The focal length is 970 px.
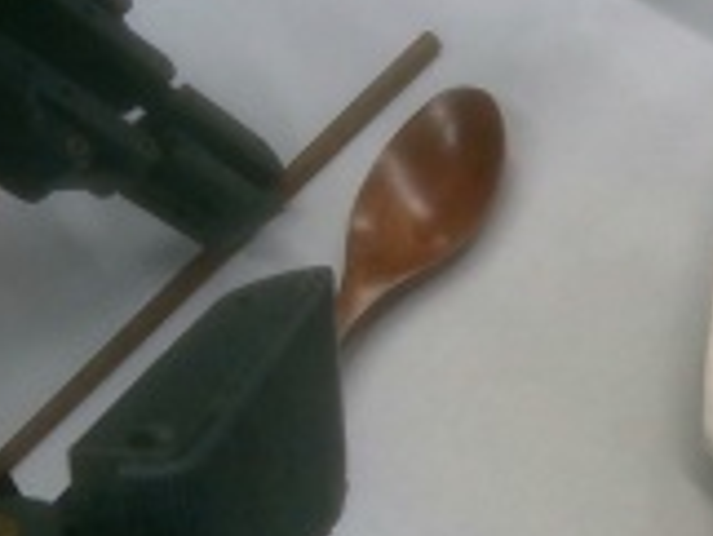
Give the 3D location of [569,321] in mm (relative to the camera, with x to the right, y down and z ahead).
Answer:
(57, 14, 256)

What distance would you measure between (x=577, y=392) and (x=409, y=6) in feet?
0.55

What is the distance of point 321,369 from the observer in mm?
96

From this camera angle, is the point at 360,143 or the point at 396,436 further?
the point at 360,143

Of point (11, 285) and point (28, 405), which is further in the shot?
point (11, 285)

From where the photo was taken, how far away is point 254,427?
8.0 centimetres

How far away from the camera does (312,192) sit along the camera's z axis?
1.030 ft

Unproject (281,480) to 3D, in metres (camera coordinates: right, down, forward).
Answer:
(-0.006, 0.018, 0.086)

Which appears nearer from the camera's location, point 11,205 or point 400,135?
point 400,135

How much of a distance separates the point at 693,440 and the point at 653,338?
0.03 meters

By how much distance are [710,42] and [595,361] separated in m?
0.12

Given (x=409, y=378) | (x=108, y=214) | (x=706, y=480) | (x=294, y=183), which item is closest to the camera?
(x=706, y=480)

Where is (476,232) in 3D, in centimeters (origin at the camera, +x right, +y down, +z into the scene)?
(3.5, -1.0, 28.2)

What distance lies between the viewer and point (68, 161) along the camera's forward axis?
253 mm

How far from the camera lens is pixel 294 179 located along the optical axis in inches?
12.50

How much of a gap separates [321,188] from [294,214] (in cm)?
1.2

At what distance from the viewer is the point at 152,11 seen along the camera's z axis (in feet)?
1.29

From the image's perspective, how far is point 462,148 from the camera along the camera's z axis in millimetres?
278

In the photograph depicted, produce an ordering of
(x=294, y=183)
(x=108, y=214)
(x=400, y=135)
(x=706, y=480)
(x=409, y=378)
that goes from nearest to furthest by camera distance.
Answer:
(x=706, y=480)
(x=409, y=378)
(x=400, y=135)
(x=294, y=183)
(x=108, y=214)

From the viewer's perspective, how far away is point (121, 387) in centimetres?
29.7

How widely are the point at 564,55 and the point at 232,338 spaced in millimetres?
246

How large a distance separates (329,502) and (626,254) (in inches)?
7.17

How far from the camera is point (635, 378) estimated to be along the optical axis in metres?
0.24
